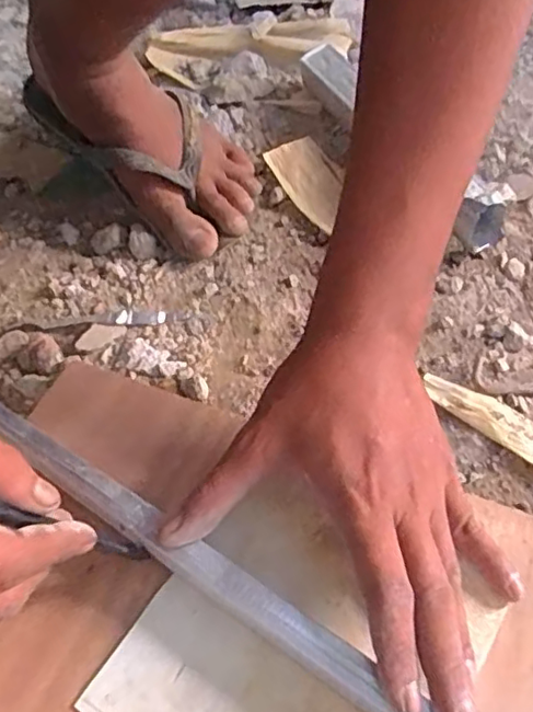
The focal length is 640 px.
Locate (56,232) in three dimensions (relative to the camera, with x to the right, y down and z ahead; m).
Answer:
(-0.169, -0.099, 0.526)

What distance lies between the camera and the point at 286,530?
327 millimetres

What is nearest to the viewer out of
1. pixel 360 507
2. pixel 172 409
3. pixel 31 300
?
pixel 360 507

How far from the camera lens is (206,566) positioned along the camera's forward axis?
29.0 cm

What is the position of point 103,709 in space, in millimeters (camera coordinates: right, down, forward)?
(-74, 162, 286)

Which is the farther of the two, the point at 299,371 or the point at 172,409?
the point at 172,409

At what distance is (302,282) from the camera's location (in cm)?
46.2

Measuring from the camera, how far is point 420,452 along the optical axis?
288 mm

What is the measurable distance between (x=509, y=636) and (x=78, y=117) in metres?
0.459

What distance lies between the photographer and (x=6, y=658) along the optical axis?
12.06 inches

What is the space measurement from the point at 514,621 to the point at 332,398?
5.50 inches

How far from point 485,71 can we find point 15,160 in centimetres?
45.1

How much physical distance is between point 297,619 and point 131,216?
351mm

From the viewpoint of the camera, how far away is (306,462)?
0.281 m

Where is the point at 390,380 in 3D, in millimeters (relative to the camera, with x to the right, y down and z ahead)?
(59, 12, 298)

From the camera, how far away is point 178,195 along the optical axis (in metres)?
0.481

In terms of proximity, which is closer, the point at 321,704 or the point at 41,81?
the point at 321,704

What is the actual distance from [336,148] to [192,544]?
1.266ft

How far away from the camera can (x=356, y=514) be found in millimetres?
265

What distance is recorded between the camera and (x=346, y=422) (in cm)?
28.1

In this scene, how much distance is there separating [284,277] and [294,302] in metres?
0.028

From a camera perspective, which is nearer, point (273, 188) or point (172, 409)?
point (172, 409)

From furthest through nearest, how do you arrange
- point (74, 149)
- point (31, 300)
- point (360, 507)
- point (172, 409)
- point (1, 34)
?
1. point (1, 34)
2. point (74, 149)
3. point (31, 300)
4. point (172, 409)
5. point (360, 507)
